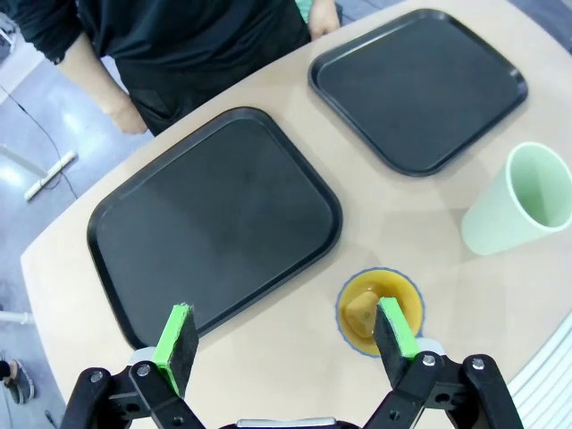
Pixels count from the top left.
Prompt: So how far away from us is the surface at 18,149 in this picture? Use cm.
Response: 182.2 cm

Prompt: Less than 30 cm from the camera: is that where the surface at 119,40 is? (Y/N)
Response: N

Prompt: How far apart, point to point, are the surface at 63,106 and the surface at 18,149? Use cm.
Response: 51.5 cm

